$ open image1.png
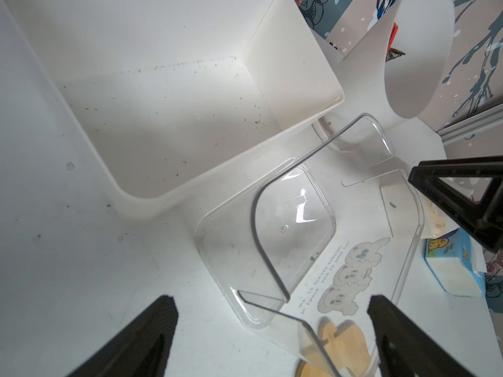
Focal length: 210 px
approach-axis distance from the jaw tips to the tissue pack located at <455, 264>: 21 cm
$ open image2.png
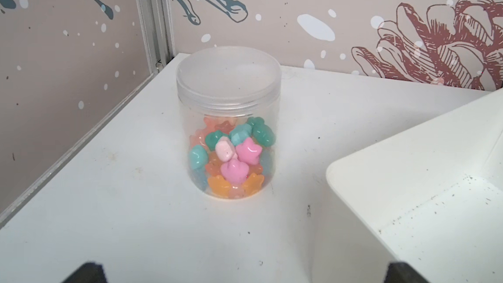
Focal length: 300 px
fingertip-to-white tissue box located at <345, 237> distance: 8 cm
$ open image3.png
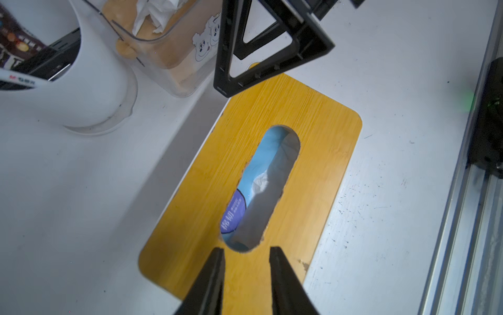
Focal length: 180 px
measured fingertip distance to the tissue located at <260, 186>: 9 cm
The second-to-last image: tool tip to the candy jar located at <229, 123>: 13 cm
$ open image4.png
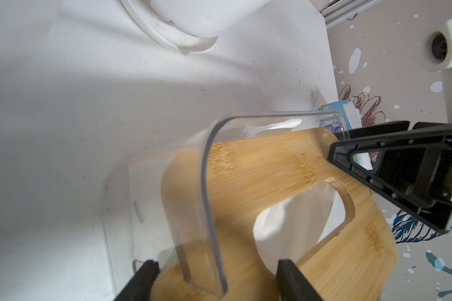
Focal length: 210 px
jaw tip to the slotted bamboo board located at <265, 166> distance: 5 cm
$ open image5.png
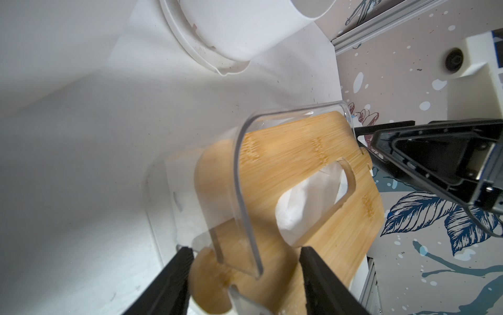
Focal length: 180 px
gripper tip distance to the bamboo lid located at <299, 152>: 7 cm
